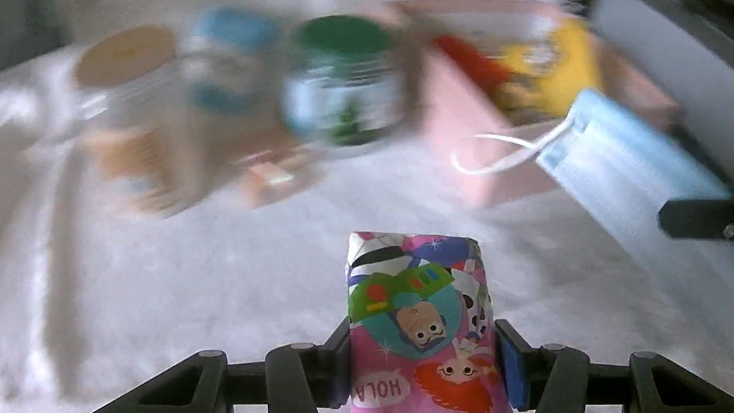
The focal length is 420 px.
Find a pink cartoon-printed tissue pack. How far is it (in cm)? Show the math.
Position in the image: (422, 336)
Endpoints: (350, 341), (495, 337)
Apparent size = √((495 - 350)² + (341 - 337)²) = 145 px
True size ≈ 4.4 cm
Distance = focal length × true size / apparent size = 420 × 4.4 / 145 = 12.7 cm
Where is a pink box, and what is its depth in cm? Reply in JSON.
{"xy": [456, 110], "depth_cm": 26.7}
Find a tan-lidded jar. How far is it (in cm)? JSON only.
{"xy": [138, 138], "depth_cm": 17.8}
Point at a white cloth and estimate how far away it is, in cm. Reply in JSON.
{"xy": [88, 301], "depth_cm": 17.7}
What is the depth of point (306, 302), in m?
0.21
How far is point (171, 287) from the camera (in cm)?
19.7
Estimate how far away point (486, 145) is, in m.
0.24
